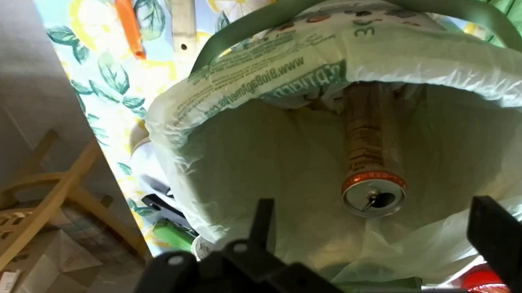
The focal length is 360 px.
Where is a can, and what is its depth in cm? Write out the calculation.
Pixel: (373, 186)
Edge pixels: (346, 149), (400, 149)
Apparent size = 400 − 346 = 54 px
True size ≈ 4.6 cm
Distance from the camera = focal length × true size / apparent size = 360 × 4.6 / 54 = 30.7 cm
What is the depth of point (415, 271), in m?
0.29
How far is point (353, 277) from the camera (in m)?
0.31
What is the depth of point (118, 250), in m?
1.29
